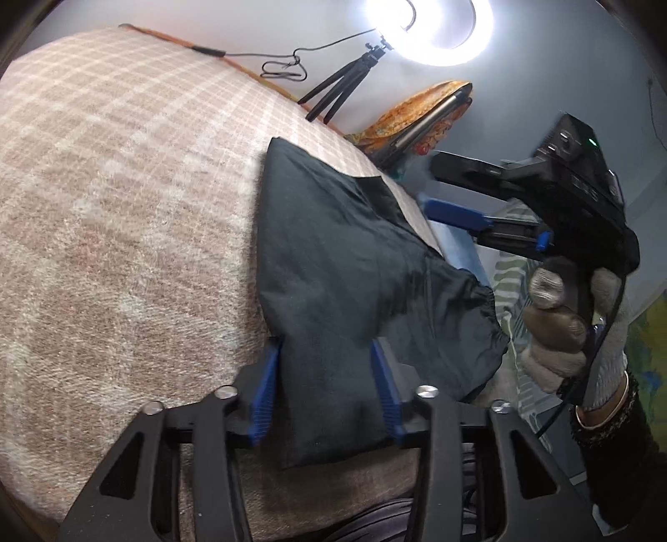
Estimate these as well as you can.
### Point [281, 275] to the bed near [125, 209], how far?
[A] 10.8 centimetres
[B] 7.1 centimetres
A

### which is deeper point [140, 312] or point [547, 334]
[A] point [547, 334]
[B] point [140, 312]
A

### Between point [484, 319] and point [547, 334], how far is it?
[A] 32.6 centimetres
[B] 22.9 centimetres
B

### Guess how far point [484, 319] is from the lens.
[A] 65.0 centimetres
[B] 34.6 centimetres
B

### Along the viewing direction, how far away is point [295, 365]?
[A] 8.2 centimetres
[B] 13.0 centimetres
B

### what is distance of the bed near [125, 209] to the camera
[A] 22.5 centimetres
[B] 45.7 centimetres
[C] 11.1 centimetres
C

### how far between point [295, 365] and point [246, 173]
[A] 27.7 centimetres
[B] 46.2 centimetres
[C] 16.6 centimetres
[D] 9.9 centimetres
C

